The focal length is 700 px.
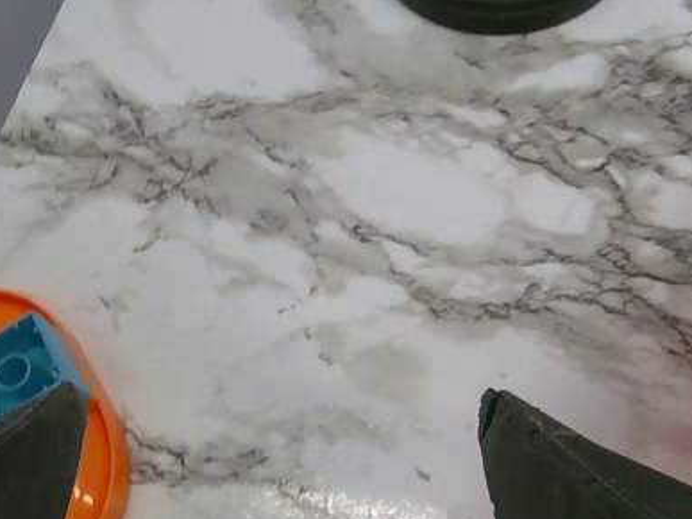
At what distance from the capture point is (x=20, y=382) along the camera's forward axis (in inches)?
8.80

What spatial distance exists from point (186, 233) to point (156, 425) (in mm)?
80

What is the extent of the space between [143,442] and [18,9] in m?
0.244

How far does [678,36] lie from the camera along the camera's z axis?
0.309 metres

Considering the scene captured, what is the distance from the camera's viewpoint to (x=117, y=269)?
28.3cm

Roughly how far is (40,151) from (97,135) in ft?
0.090

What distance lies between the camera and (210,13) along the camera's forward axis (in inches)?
13.51

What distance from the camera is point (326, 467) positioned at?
0.238 metres

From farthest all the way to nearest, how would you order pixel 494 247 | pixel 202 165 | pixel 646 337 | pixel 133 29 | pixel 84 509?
1. pixel 133 29
2. pixel 202 165
3. pixel 494 247
4. pixel 646 337
5. pixel 84 509

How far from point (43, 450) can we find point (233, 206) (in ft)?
0.579

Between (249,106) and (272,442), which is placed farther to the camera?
(249,106)

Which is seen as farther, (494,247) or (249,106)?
(249,106)

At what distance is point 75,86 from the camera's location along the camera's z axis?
0.331 meters

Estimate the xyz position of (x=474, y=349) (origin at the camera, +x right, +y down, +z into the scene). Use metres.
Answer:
(0.046, 0.033, 0.253)

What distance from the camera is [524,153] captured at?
0.290 meters

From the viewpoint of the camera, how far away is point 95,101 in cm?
32.6

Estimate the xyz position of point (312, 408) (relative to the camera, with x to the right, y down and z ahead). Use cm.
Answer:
(-1.2, 5.4, 24.9)

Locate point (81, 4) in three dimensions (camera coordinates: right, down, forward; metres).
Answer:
(-0.133, -0.128, 0.356)

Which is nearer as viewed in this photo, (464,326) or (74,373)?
(74,373)

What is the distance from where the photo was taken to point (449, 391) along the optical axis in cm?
24.7

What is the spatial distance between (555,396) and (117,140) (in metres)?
0.214

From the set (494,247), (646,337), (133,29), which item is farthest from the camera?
(133,29)

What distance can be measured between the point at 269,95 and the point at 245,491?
17.2 centimetres
